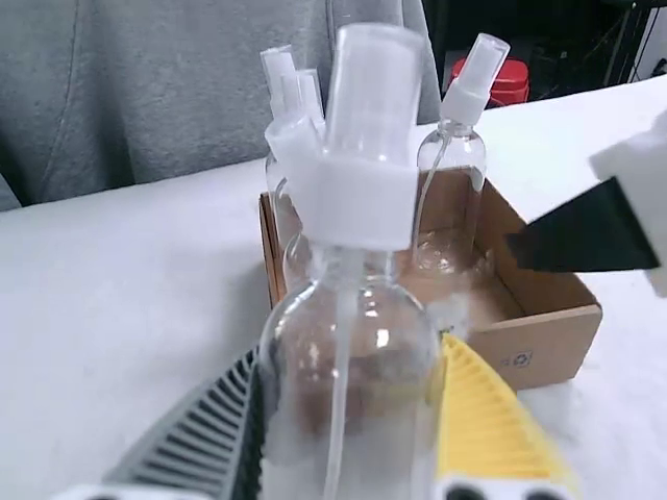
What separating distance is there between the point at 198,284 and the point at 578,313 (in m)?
0.24

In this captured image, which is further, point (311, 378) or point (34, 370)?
point (34, 370)

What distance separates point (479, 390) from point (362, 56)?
7.0cm

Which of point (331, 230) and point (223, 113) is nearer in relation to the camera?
point (331, 230)

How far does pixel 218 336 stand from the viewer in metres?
0.29

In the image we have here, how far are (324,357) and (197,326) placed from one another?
220mm

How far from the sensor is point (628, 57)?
1.41m

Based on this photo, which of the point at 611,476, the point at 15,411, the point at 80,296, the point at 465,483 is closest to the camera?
the point at 465,483

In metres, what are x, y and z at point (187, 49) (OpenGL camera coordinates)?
(-0.130, 0.176, -0.414)

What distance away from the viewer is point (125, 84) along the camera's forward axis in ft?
1.39

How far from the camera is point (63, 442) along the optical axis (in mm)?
240

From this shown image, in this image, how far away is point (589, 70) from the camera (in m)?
1.57

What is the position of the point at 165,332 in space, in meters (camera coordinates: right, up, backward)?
(-0.107, -0.052, -0.295)

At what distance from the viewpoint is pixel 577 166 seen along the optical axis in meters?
0.42

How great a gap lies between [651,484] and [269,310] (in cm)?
21.5

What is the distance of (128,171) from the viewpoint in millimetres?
481

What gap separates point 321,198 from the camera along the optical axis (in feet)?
0.30
